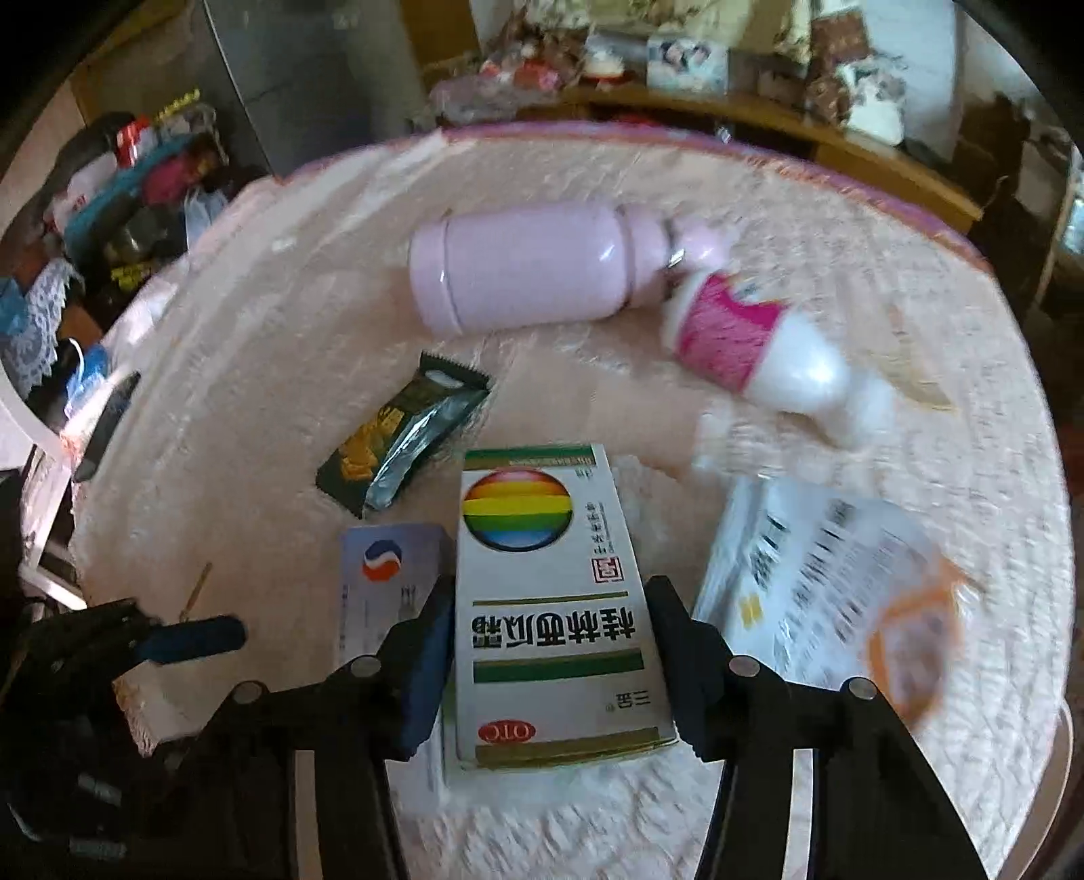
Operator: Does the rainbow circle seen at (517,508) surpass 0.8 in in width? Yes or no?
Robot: yes
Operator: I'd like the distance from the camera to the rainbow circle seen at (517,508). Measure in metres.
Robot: around 0.13 m
